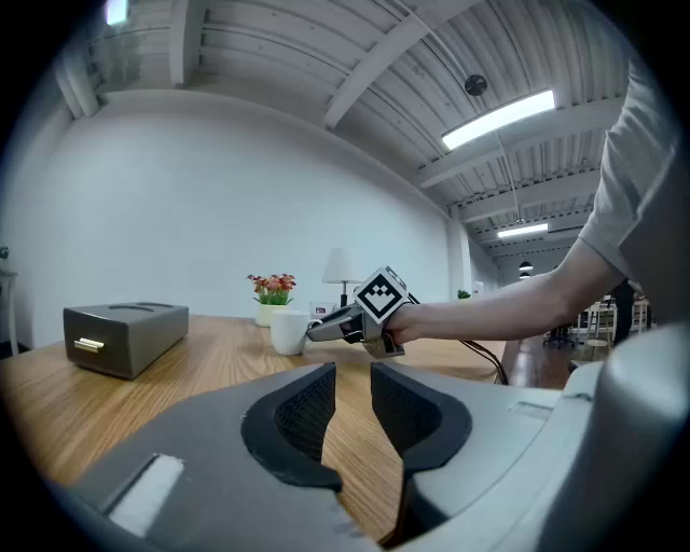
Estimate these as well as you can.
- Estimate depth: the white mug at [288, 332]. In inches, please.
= 11.1
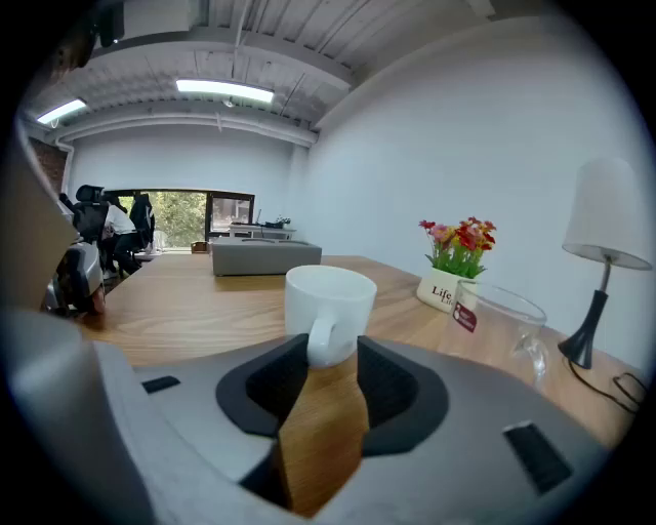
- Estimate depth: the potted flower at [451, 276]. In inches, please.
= 10.0
